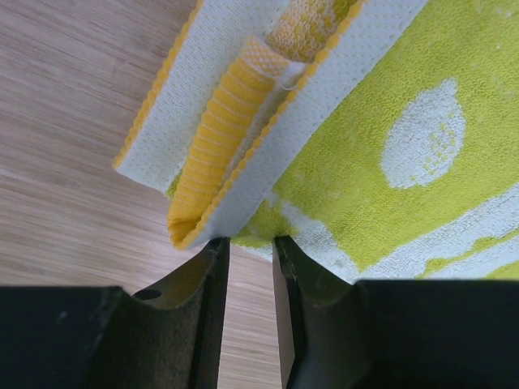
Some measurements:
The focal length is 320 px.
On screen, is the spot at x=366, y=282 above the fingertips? no
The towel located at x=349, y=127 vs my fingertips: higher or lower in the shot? higher
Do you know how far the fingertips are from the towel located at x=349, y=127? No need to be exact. 0.07 meters
